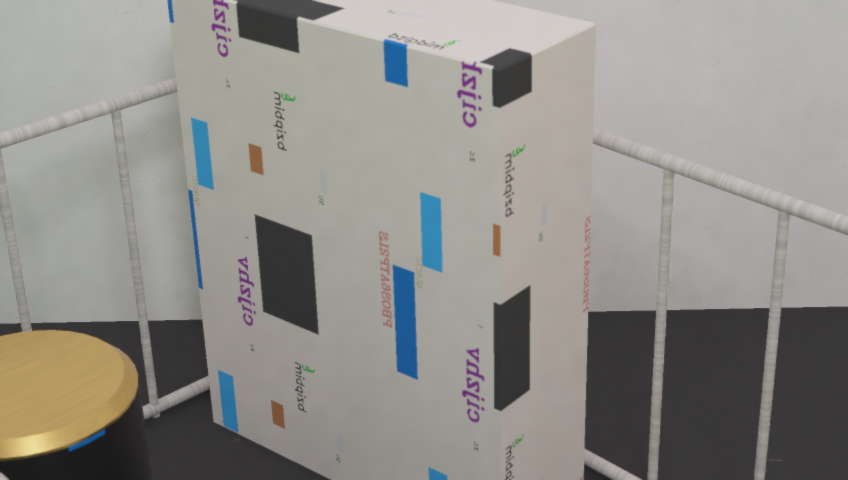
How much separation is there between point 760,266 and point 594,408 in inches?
4.95

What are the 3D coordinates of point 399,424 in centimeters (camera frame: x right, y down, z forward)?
(-0.9, 7.1, 56.8)

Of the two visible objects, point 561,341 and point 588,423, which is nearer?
point 561,341

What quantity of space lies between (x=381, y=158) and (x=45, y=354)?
0.13 metres

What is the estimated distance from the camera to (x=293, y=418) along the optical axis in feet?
2.00

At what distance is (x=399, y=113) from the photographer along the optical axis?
0.51 metres

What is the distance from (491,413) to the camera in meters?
0.53

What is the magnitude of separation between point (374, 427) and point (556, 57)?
0.17 metres

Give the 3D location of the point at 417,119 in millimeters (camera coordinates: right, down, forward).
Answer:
(-2, -41, 501)

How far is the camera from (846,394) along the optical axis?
65.8cm

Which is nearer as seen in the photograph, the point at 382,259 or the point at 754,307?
the point at 382,259

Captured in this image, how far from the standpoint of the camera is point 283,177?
0.56 m

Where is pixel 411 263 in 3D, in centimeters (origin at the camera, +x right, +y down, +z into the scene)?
(-0.4, 0.8, 52.9)

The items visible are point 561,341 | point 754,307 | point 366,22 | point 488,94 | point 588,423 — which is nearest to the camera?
point 488,94

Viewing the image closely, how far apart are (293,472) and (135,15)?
217 mm

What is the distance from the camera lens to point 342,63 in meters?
0.51

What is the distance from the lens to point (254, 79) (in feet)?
1.79

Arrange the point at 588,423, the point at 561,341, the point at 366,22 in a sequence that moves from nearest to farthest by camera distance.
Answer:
1. the point at 366,22
2. the point at 561,341
3. the point at 588,423

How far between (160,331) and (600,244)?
220 mm

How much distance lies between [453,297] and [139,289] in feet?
0.55

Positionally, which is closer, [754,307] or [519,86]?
[519,86]

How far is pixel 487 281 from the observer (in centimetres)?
50.8

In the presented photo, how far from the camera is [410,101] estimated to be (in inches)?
19.66
